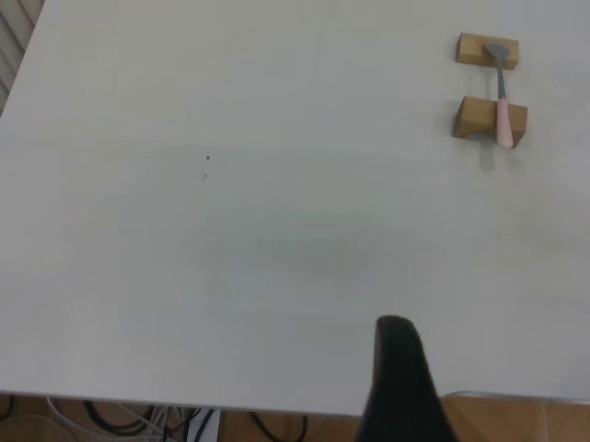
From the viewpoint of this photo, the pink spoon at pixel <503, 118> is 21.2 inches away.
The spot at <116, 328> and the pink spoon at pixel <503, 118> sit about 15.7 inches from each other.
Between the spot at <116, 328> and the spot at <254, 157>, the object deeper in the scene is the spot at <254, 157>.
Measured from the camera, the spot at <50, 195> is 21.3 inches away.
How much farther the spot at <113, 15> is than the spot at <166, 237> from the camera: 5.2 inches.
distance from the spot at <50, 195> to the spot at <254, 157> is roughly 7.8 inches
In camera coordinates, the spot at <504, 316> has a depth of 19.1 inches.
